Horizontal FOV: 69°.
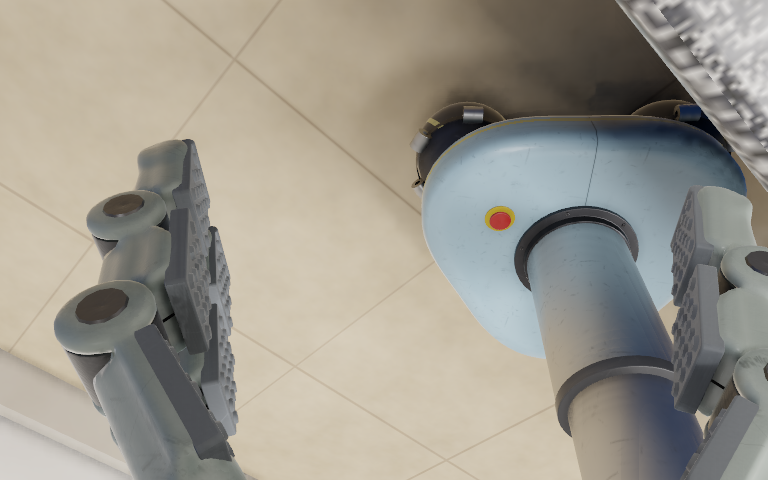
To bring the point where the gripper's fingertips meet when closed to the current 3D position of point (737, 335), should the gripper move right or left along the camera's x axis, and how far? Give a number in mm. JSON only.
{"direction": "right", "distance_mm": 46}

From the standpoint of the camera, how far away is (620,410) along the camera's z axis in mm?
609

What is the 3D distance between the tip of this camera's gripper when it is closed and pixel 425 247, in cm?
111.9

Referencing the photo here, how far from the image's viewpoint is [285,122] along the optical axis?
1099mm

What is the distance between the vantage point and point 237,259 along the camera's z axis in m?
1.319

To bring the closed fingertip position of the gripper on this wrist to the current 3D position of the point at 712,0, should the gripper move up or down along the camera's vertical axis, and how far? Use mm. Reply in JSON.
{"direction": "up", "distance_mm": 73}

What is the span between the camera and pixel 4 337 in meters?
1.544

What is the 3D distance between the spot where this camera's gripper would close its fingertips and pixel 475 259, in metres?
0.811

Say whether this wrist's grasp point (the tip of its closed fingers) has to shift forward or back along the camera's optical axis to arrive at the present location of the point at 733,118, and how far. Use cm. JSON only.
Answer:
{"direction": "forward", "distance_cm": 6.9}

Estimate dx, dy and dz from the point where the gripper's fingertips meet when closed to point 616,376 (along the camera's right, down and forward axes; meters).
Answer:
(0.253, 0.164, 0.498)

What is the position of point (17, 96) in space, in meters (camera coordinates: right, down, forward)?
(-0.724, -0.283, 1.104)

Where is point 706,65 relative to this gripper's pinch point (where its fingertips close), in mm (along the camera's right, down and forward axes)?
(101, -56, 56)

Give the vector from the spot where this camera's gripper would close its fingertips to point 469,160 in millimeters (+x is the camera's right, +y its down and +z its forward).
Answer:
(114, -113, 693)

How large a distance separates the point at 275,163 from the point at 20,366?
3.434ft

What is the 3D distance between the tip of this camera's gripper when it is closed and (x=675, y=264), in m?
0.058

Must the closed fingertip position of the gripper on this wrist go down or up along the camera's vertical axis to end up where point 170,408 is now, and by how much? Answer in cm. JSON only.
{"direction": "down", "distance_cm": 2.8}

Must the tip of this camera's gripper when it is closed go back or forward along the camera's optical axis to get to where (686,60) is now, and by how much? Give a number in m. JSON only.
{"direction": "forward", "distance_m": 0.058}

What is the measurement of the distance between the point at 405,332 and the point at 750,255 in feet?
4.389

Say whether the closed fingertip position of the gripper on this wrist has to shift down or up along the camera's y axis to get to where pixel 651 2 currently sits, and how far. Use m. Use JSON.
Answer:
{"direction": "up", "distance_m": 0.074}

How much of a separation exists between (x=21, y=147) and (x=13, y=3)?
0.306m
